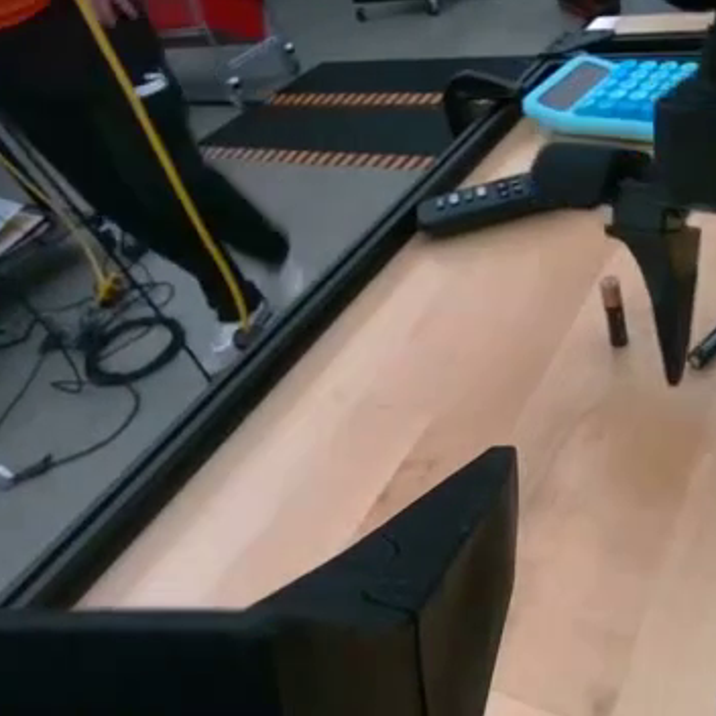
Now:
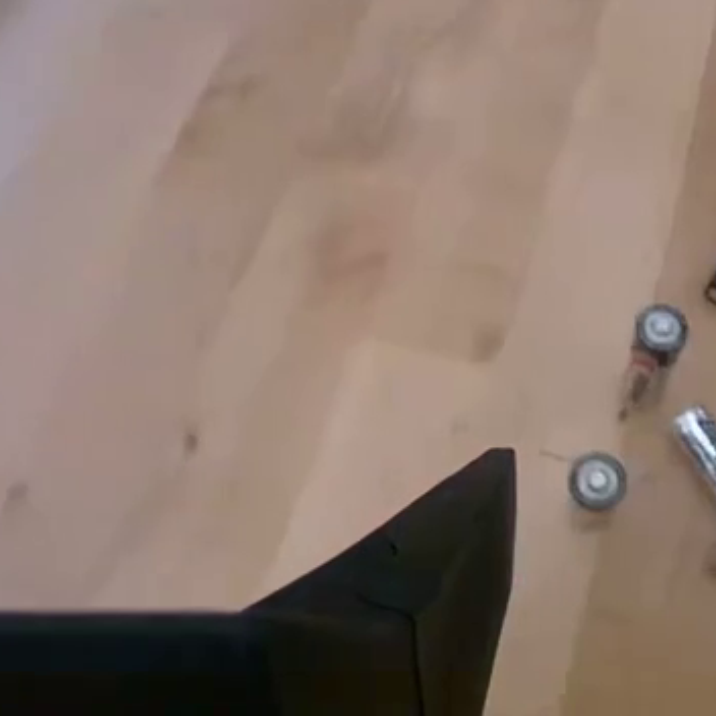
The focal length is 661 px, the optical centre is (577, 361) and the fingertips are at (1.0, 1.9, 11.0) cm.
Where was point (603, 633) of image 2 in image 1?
out of view
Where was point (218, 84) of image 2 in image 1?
[412, 459]
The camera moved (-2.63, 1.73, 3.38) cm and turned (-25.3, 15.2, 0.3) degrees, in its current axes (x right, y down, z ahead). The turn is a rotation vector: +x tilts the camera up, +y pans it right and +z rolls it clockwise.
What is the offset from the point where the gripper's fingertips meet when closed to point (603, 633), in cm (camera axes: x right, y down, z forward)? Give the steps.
Match in image 1: out of view, so can't triangulate
Estimated depth: about 18.2 cm
Right of the camera = (x - centre x) * depth / focal length = (603 - 577) * 18.2 / 661 = 0.7 cm
Down from the camera = (y - centre y) * depth / focal length = (633 - 361) * 18.2 / 661 = 7.5 cm
From the fingertips = (right, down, depth) - fingertips = (0.7, 7.5, 18.2) - (1.0, 1.9, 11.0) = (-0.3, 5.6, 7.2) cm
Between the fingers? no
